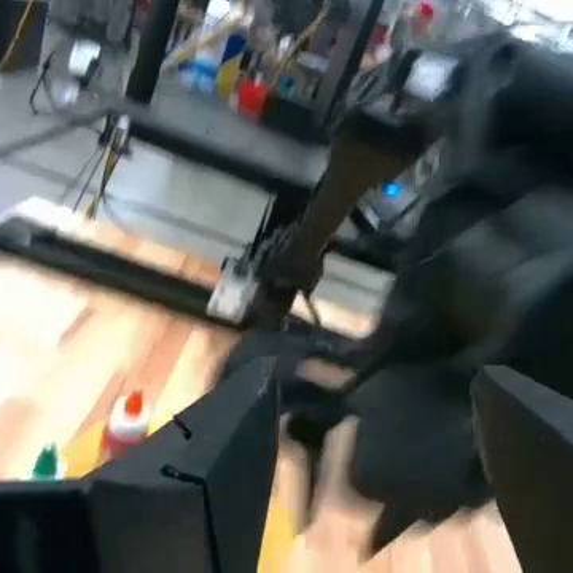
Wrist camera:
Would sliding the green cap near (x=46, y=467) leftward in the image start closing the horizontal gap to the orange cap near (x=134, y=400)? no
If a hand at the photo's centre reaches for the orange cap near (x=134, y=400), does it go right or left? left
